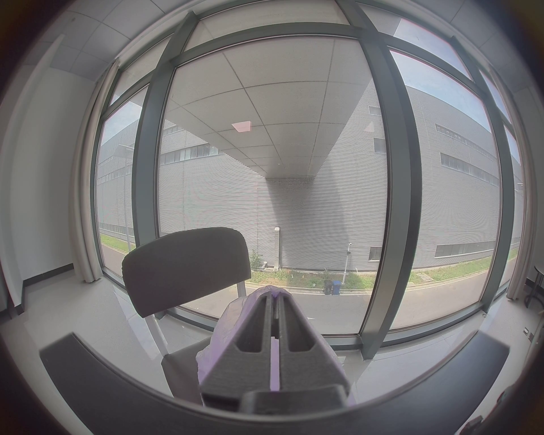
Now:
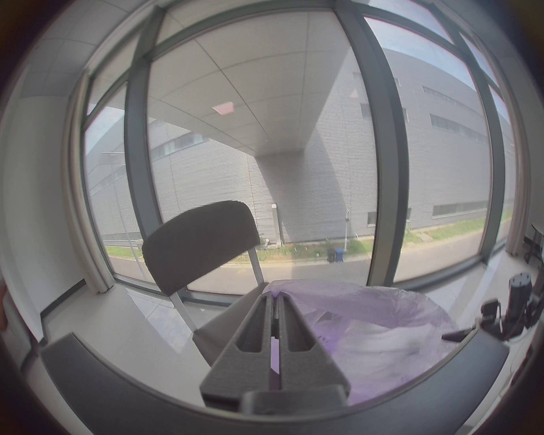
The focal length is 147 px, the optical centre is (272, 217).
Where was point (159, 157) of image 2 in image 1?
[174, 161]
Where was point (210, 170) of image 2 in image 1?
[217, 184]
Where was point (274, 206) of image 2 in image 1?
[277, 228]
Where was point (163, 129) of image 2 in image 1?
[182, 135]
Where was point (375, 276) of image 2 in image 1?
[374, 314]
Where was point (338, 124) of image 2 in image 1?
[352, 154]
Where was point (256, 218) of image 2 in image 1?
[258, 239]
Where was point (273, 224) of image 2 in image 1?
[273, 247]
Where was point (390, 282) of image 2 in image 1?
[390, 322]
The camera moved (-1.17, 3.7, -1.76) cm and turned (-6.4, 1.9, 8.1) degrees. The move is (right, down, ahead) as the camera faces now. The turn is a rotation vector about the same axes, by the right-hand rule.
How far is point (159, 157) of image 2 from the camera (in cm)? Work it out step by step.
Same point in image 1: (174, 161)
Lens distortion: too large to triangulate
Estimated depth ≈ 79.6 cm
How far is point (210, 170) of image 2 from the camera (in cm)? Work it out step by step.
Same point in image 1: (217, 184)
Lens distortion: small
Corrected for the turn = (217, 184) rotated by (6.4, -1.9, -8.1) degrees = (204, 175)
Shift in x = 204 − 210 = -6 px, too small to triangulate
Estimated depth ≈ 78.5 cm
